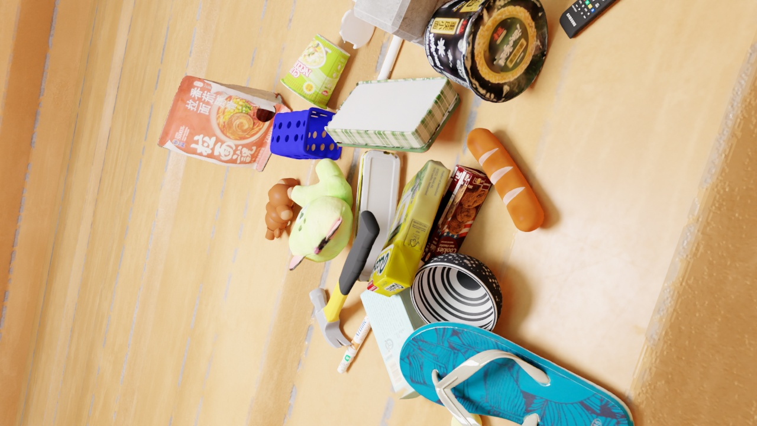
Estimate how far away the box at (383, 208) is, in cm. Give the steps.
Opposite edges: (379, 150), (367, 281)
True size ≈ 20.8 cm
Size in pixels = √((379 - 367)² + (281 - 150)²) = 132 px
Focal length ≈ 540 px
Depth = focal length · true size / size in pixels = 540 · 20.8 / 132 = 85.1 cm
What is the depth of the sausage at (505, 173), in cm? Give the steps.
Opposite edges: (475, 128), (537, 229)
True size ≈ 15.3 cm
Size in pixels = √((537 - 475)² + (229 - 128)²) = 119 px
Depth = focal length · true size / size in pixels = 540 · 15.3 / 119 = 69.4 cm
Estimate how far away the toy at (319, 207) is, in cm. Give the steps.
Opposite edges: (321, 159), (322, 262)
True size ≈ 17.0 cm
Size in pixels = √((322 - 321)² + (262 - 159)²) = 103 px
Depth = focal length · true size / size in pixels = 540 · 17.0 / 103 = 89.1 cm
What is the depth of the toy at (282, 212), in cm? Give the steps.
Opposite edges: (282, 178), (279, 237)
True size ≈ 11.6 cm
Size in pixels = √((282 - 279)² + (237 - 178)²) = 59 px
Depth = focal length · true size / size in pixels = 540 · 11.6 / 59 = 106.2 cm
